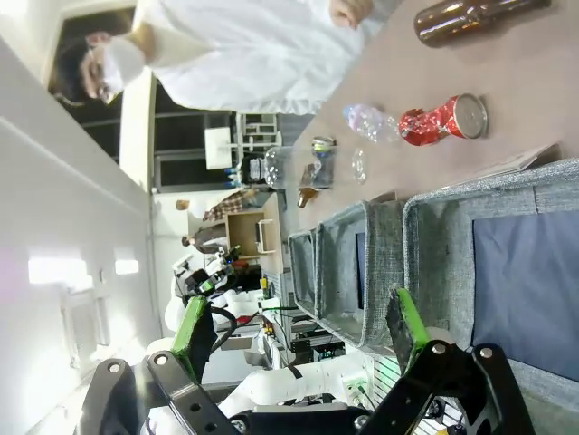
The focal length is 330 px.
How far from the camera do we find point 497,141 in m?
0.312

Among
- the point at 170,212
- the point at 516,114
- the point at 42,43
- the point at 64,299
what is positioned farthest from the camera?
the point at 170,212

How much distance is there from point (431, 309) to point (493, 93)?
0.899ft

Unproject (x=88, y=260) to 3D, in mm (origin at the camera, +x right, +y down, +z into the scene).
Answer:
(-2033, 360, 2887)

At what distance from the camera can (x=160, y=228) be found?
554.2 centimetres

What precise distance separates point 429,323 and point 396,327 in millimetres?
303

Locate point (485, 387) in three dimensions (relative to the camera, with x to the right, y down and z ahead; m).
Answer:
(0.060, 0.050, 0.081)

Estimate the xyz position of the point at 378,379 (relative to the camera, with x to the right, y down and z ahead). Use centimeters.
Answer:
(27.3, 47.6, 92.0)

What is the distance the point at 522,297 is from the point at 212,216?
197.26 inches

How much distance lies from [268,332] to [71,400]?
1.802 metres

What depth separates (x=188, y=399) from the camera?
0.083 meters

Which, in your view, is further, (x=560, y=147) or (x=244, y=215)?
(x=244, y=215)

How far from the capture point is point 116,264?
12.101ft

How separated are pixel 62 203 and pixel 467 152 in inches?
119.90

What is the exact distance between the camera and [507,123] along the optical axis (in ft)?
0.955

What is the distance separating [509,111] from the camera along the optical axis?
285 mm

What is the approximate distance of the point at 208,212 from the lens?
201.42 inches

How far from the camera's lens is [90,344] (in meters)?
2.582

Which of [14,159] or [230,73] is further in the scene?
[14,159]

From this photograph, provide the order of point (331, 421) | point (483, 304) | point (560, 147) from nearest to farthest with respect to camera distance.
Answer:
point (331, 421)
point (560, 147)
point (483, 304)

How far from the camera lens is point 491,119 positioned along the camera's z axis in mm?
314

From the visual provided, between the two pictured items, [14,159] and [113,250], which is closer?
[14,159]

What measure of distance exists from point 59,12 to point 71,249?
11.950 feet
